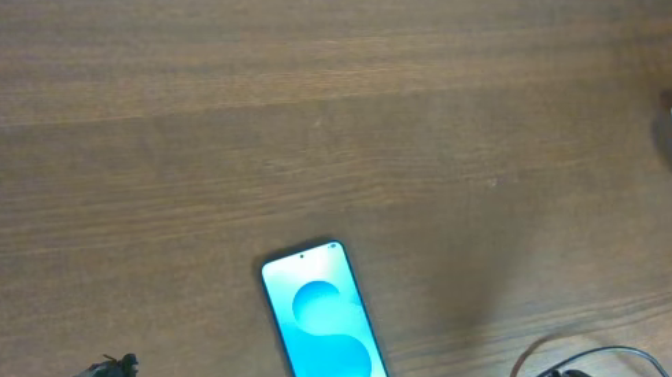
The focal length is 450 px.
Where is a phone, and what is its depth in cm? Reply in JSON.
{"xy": [324, 325], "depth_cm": 37.2}
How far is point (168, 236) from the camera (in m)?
0.361
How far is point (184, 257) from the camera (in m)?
0.361
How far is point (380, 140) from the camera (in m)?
0.423
